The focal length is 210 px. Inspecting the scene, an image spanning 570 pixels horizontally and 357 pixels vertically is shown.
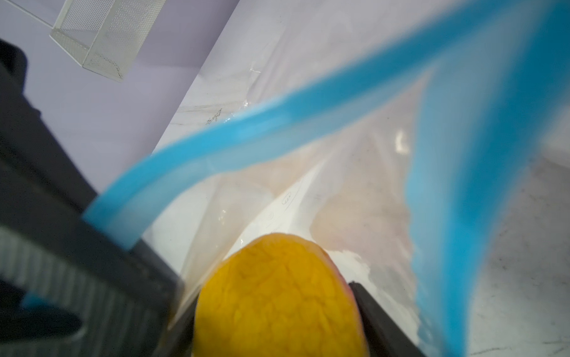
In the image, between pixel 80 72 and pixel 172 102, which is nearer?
pixel 80 72

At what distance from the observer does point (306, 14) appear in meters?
0.332

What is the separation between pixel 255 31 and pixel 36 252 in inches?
18.30

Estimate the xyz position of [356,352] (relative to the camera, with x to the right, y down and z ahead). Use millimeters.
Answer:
(21, 48, 64)

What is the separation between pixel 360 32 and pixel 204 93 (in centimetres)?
33.6

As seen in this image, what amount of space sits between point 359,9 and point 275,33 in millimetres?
151

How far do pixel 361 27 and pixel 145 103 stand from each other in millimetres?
511

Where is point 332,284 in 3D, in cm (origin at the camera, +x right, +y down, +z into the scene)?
(1.5, 3.2, 7.0)

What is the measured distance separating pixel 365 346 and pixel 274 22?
44.2 cm

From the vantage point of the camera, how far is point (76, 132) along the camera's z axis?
47.9 cm

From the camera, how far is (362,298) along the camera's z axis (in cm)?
8.2

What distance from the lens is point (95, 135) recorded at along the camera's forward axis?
1.642 feet

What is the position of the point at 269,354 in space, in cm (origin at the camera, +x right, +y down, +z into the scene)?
(-0.4, 4.5, 5.9)

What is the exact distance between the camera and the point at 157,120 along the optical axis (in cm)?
54.8

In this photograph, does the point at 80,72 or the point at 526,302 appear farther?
the point at 80,72

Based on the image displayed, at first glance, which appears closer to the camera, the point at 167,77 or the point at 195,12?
the point at 195,12

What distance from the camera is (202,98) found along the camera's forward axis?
18.04 inches

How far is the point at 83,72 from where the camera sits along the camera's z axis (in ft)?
1.405

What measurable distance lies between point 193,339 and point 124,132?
0.622 metres

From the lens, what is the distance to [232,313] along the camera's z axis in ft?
0.210

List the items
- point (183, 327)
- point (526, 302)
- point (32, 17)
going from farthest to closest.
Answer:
point (32, 17) > point (526, 302) > point (183, 327)

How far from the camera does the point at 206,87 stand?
0.460 metres

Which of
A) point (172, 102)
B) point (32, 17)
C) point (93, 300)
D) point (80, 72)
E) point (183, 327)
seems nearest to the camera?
point (93, 300)
